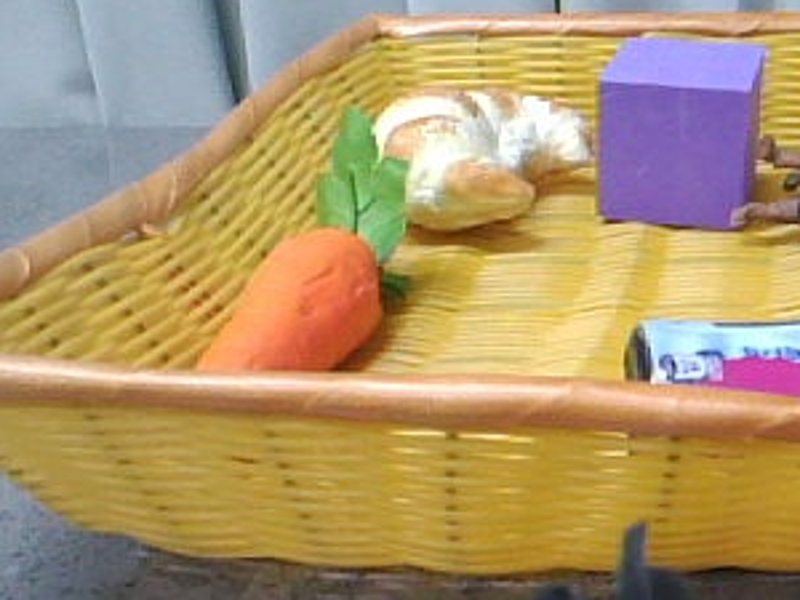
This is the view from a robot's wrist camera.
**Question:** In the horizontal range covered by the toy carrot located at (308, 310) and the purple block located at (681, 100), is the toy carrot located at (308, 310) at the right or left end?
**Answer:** left

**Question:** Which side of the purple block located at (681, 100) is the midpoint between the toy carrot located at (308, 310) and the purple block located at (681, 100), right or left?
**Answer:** left

